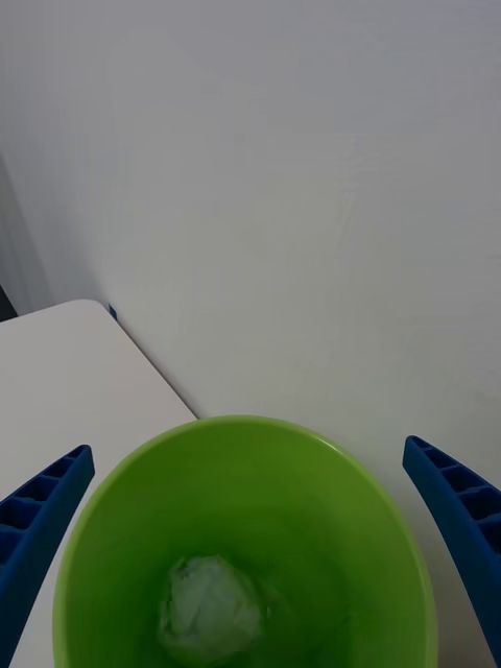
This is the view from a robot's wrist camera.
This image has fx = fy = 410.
Kindly provide the distance between the trash near <212, 610> and pixel <437, 113>. Answer: 36.0 cm
Is pixel <396, 351> more than 10 cm from where the picture was taken? Reply YES or NO. Answer: YES
Looking at this photo, what's the depth of pixel <437, 113>? Answer: 18.5 cm
Next, the distance between pixel <161, 153> and pixel <61, 256>. Answer: 50.9 cm
Estimate the distance from the camera to pixel <225, 15>. Answer: 26.2 cm
Depth reading at the trash near <212, 610>? Answer: 31.7 cm
